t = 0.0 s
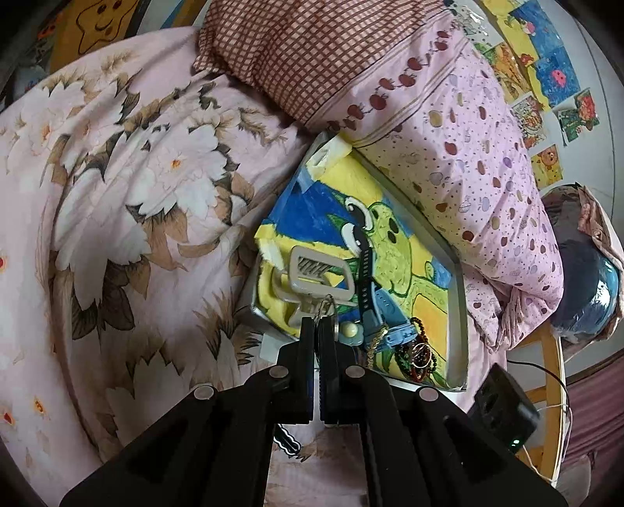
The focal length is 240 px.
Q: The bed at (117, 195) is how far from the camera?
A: 0.109 meters
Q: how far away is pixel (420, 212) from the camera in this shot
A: 0.333 meters
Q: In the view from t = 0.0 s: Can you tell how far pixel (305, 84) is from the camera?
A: 0.204 meters
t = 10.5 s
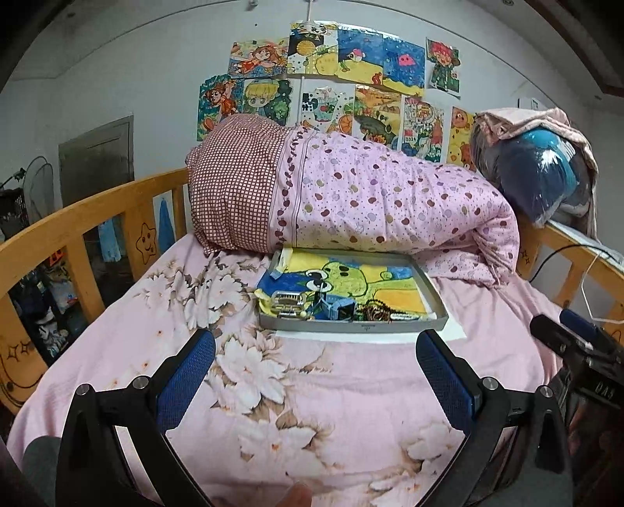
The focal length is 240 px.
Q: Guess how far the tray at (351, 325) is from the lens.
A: 0.378 meters
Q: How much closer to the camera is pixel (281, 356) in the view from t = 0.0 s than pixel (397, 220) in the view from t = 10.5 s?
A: 0.409 meters
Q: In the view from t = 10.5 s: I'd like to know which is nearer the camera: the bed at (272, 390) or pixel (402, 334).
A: The bed at (272, 390)
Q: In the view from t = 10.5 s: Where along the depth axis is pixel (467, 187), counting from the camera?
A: 0.491 meters
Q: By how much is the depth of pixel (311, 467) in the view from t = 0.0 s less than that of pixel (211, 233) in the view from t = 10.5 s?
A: 0.409 meters
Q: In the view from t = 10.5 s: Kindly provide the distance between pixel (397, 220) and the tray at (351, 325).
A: 0.264 meters
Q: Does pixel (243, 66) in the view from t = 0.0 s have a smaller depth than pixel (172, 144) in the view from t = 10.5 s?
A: Yes
